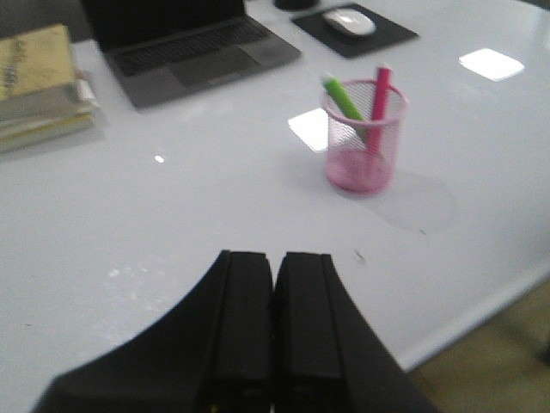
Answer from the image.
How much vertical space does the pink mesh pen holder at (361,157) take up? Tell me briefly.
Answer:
Its top is 9.8 centimetres up.
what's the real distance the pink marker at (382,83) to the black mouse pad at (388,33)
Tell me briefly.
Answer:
Somewhere around 39.2 centimetres.
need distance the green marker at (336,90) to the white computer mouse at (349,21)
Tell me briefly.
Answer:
It's about 40.2 centimetres.
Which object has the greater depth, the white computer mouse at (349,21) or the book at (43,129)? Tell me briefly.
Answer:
It would be the white computer mouse.
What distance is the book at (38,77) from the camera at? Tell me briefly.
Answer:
58.4 centimetres.
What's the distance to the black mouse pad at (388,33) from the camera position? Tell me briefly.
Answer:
Looks like 79.1 centimetres.
